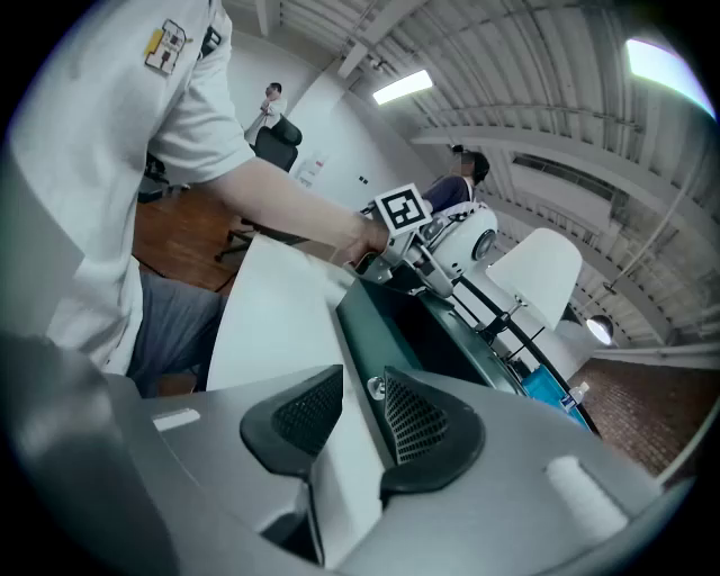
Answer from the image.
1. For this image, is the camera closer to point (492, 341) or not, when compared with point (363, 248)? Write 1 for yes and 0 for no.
0
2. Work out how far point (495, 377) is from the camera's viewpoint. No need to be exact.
Point (495, 377) sits about 164 mm away.
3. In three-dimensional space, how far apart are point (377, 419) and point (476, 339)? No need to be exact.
Best guess: 229 mm.
